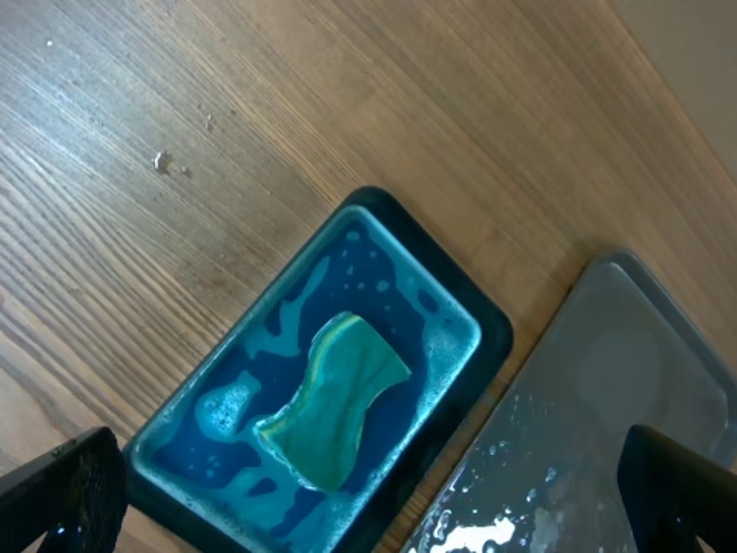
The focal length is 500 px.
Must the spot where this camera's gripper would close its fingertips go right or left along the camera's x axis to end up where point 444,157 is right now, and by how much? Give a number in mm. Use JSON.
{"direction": "right", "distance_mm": 68}

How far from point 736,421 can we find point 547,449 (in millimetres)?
269

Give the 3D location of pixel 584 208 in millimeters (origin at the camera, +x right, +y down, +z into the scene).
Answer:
(218, -69, 501)

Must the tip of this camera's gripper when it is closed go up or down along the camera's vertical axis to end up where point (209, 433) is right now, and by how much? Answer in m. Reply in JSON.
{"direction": "down", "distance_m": 0.079}

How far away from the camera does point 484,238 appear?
45.5 centimetres

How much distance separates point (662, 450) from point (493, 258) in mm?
386

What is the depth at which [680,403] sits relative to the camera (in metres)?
0.538

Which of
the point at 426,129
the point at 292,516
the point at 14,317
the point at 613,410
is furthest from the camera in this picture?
the point at 613,410

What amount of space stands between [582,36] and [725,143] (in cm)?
21.8

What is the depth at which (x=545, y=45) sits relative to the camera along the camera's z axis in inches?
19.37

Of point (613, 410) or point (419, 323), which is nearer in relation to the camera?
point (419, 323)

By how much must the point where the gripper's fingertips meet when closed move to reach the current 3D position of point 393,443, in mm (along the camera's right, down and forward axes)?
(21, 102, 311)

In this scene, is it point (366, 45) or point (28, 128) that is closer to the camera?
point (28, 128)

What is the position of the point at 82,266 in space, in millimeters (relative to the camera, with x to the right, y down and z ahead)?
(-193, -7, 336)

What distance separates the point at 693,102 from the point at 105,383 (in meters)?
0.643

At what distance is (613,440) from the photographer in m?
0.501

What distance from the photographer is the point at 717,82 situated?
0.516m

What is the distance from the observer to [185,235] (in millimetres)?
361

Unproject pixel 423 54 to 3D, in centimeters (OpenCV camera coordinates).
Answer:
(4.8, -19.7, 44.1)

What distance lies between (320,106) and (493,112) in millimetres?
169

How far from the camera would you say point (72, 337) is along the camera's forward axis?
332 mm

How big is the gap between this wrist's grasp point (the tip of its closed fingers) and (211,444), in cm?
29.8

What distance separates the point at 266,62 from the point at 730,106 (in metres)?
0.489

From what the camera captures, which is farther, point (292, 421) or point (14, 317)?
point (292, 421)

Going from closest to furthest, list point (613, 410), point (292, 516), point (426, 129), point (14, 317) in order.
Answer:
point (14, 317), point (292, 516), point (426, 129), point (613, 410)

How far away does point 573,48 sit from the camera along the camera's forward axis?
50.5cm

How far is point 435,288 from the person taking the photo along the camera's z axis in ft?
1.405
